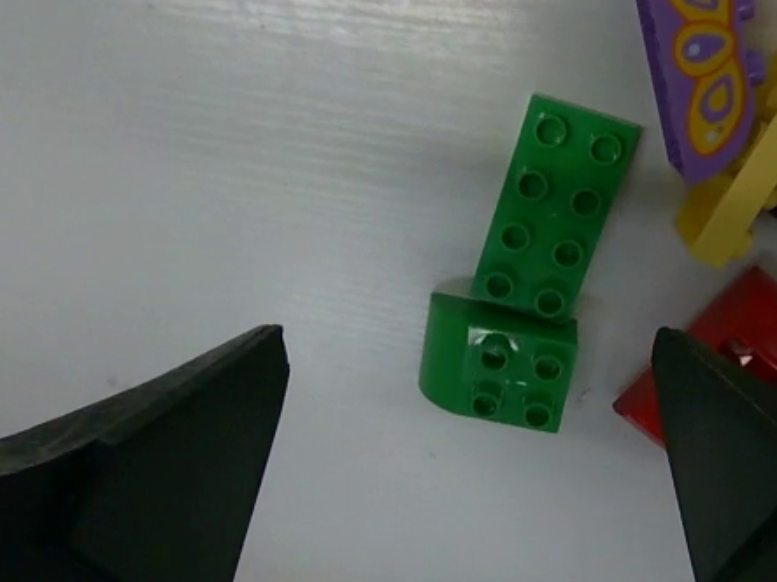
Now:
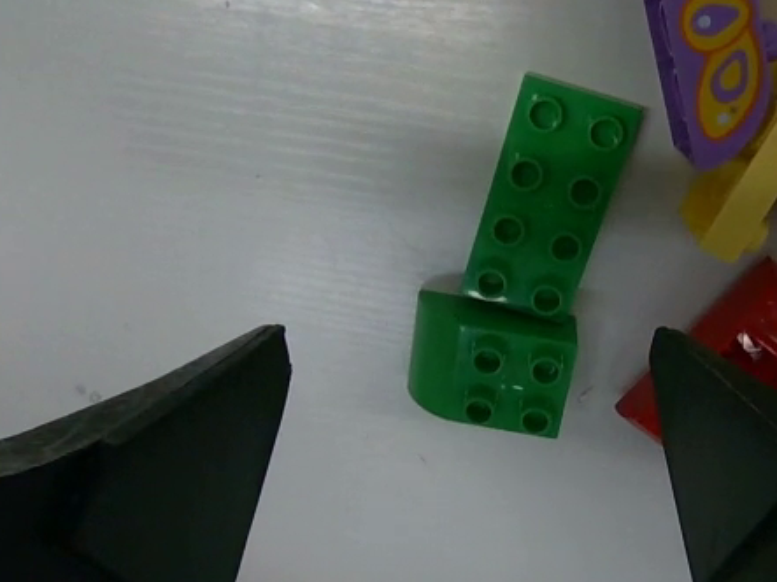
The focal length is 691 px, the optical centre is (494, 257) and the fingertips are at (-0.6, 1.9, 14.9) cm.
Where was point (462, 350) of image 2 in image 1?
[470, 348]
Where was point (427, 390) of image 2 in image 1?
[436, 385]
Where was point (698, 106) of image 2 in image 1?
[689, 125]
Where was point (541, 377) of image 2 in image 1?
[543, 374]
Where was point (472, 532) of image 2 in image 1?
[476, 523]
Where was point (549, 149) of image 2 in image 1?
[554, 163]
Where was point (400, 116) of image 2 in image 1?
[418, 131]
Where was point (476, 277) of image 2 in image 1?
[484, 281]
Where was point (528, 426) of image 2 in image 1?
[531, 421]
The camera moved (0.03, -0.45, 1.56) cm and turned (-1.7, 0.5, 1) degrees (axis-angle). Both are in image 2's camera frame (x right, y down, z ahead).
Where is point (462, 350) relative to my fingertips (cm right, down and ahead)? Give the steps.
Same point in image 1: (470, 348)
Lens distortion: small
With the camera's turn undone = (470, 348) rotated by (1.7, -0.5, -1) degrees = (465, 328)
Disparity in y = 328 - 350 = -22 px
Pixels from centre = 328 - 257 = 71 px
Depth = (focal length * move down - pixels from centre * move ahead) / disparity = (691 * (-0.45) - 71 * 1.56) / (-22) = (-310.95 - 110.76) / (-22) = -421.71 / (-22) = 19.2 cm
Right of the camera = (x - centre x) * depth / focal length = (462 - 494) * 19.2 / 691 = -0.9 cm
Down from the camera = (y - centre y) * depth / focal length = (350 - 257) * 19.2 / 691 = 2.6 cm
Offset = (right, down, depth) - fingertips = (-0.9, 2.6, 19.2) - (-0.6, 1.9, 14.9) = (-0.3, 0.7, 4.3) cm
Between the fingers? no
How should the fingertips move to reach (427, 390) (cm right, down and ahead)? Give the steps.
Same point in image 1: (436, 385)
Lens distortion: small
With the camera's turn undone = (436, 385) rotated by (1.7, -0.5, -1) degrees = (432, 365)
Disparity in y = 365 - 390 = -25 px
Pixels from centre = 365 - 257 = 108 px
Depth = (focal length * move down - pixels from centre * move ahead) / disparity = (691 * (-0.45) - 108 * 1.56) / (-25) = (-310.95 - 168.48) / (-25) = -479.43 / (-25) = 19.2 cm
Right of the camera = (x - centre x) * depth / focal length = (427 - 494) * 19.2 / 691 = -1.9 cm
Down from the camera = (y - centre y) * depth / focal length = (390 - 257) * 19.2 / 691 = 3.7 cm
Offset = (right, down, depth) - fingertips = (-1.9, 3.7, 19.2) - (-0.6, 1.9, 14.9) = (-1.3, 1.8, 4.3) cm
Between the fingers? no
